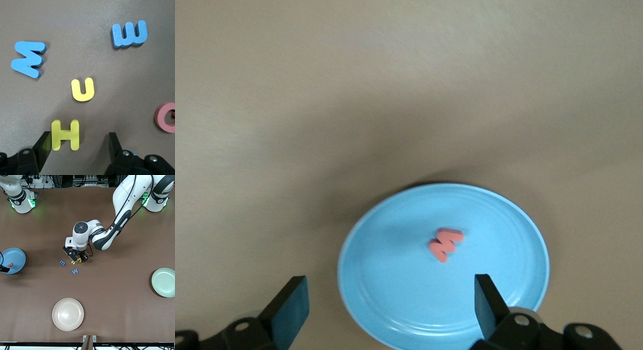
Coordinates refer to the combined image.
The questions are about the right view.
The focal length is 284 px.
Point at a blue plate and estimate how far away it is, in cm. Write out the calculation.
Pixel: (387, 321)
Opposite edges: (353, 317), (527, 216)
Size in the image = sqrt((527 - 353)^2 + (317 - 216)^2) = 201 px
True size ≈ 19.4 cm
Distance from the camera = focal length * true size / size in the image = 284 * 19.4 / 201 = 27.4 cm
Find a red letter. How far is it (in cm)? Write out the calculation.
Pixel: (445, 244)
Opposite edges: (436, 235), (455, 249)
Size in the image = sqrt((455 - 436)^2 + (249 - 235)^2) = 24 px
True size ≈ 2.3 cm
Distance from the camera = focal length * true size / size in the image = 284 * 2.3 / 24 = 27.2 cm
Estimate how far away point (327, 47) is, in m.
0.22
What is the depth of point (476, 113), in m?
0.24
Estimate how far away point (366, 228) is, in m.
0.26
